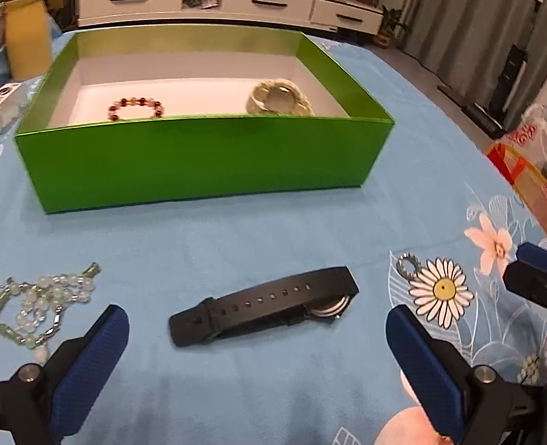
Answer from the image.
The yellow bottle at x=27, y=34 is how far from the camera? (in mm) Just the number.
262
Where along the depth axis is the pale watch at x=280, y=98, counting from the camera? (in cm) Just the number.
31.4
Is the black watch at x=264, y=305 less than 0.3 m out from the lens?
Yes
